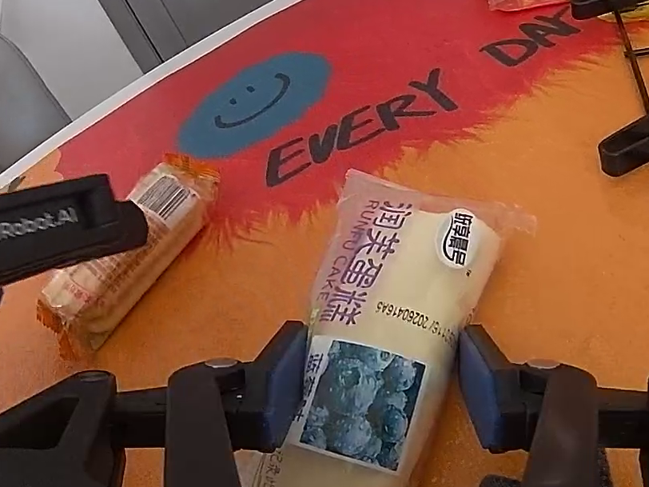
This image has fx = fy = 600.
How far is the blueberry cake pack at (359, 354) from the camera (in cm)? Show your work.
Physical size ~ 3.3 cm
Endpoints: (306, 335), (446, 386)
Size in pixels = sqrt((446 - 306)**2 + (386 - 335)**2) = 149 px
Depth = focal length * physical size / size in pixels = 600 * 3.3 / 149 = 13.3 cm
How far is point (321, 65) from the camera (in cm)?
32.2
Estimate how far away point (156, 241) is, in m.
0.225
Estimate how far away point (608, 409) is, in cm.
8.7
